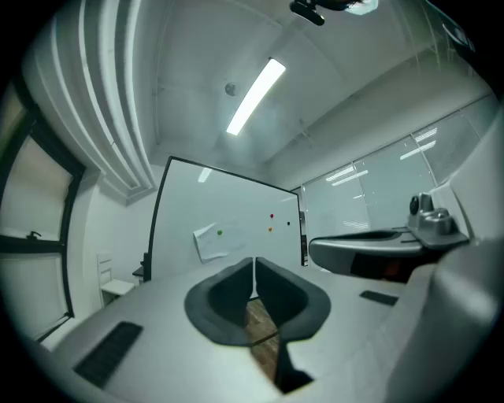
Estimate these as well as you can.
<question>Does the paper seen at <213, 245> surpass 10 centimetres in width?
1) Yes 2) No</question>
<answer>1</answer>
<question>If I'm looking through this camera, how far away is the paper seen at <213, 245>?
1) 65 centimetres 2) 107 centimetres</question>
<answer>1</answer>
